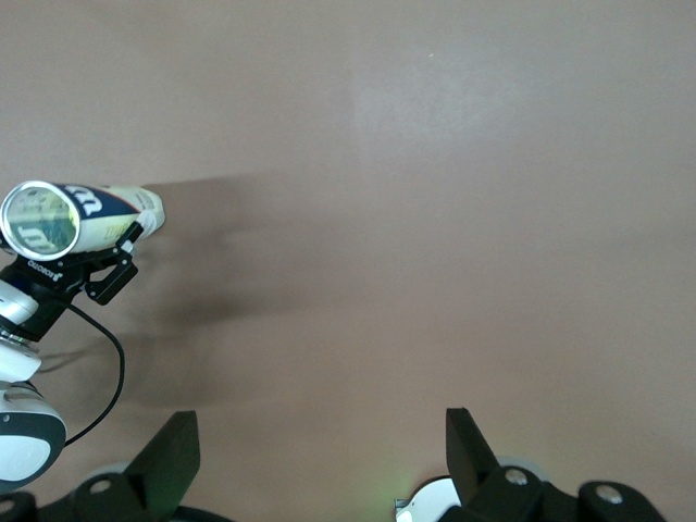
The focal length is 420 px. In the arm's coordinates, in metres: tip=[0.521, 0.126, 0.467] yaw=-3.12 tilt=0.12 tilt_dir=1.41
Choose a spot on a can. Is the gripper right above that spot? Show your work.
Can: at (51, 220)
Where the gripper would land: (347, 229)
Gap right in the picture ≈ -0.283 m
Gap up in the picture ≈ 0.044 m
Picture right, in the arm's axes = (cos(yaw), sin(yaw)) = (cos(-3.12), sin(-3.12)) = (-1.000, -0.022)
Picture up, in the arm's axes = (-sin(yaw), cos(yaw)) = (0.022, -1.000)
Move = gap right · picture right + gap up · picture up = -0.283 · (-1.000, -0.022) + 0.044 · (0.022, -1.000) = (0.284, -0.038) m
Goal = tip + move = (0.521, 0.126) + (0.284, -0.038) = (0.805, 0.088) m
Length of the move = √(0.284² + (-0.038)²) = 0.287 m
Lined up (within 0.02 m)? 0.287 ≥ 0.02, so no
